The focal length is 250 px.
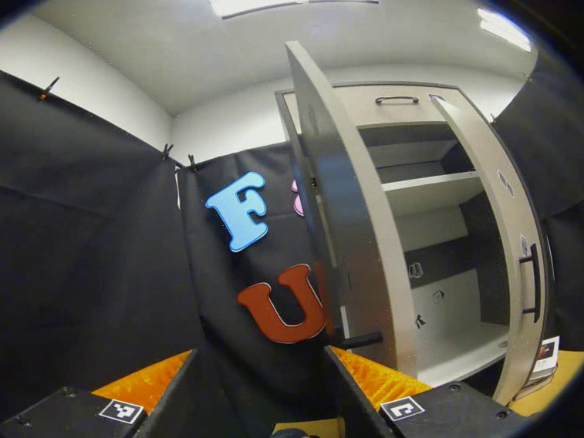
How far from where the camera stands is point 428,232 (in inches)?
24.86

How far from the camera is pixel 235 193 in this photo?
3.466ft

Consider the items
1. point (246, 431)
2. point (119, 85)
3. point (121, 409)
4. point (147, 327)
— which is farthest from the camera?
point (119, 85)

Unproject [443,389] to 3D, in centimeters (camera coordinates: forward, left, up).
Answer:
(6.2, -6.5, -7.4)

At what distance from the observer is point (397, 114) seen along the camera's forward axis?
0.45 meters

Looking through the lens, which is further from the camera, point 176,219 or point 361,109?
point 176,219

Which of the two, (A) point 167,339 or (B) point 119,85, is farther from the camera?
(B) point 119,85

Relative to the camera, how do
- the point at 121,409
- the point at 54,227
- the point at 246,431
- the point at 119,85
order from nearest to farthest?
the point at 121,409, the point at 54,227, the point at 246,431, the point at 119,85

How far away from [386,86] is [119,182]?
824 millimetres

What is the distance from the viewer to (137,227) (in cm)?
70.8

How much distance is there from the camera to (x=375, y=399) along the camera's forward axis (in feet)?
0.24

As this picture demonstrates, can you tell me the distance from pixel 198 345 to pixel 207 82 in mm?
1727

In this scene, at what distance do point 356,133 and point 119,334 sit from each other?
0.72 metres

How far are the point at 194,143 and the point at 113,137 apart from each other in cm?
73.7

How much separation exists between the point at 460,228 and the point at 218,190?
0.96 metres

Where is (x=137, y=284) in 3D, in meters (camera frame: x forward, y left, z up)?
(0.625, 0.464, -0.218)

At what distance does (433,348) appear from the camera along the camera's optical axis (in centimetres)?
53.0

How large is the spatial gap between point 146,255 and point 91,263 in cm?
23.3

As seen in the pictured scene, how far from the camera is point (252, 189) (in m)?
1.07

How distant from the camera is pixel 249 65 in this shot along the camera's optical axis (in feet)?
4.39

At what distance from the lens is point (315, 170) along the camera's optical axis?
40.2 centimetres

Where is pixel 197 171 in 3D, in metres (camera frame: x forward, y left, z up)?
(1.109, 0.442, 0.265)

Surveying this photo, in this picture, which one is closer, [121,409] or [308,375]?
[121,409]
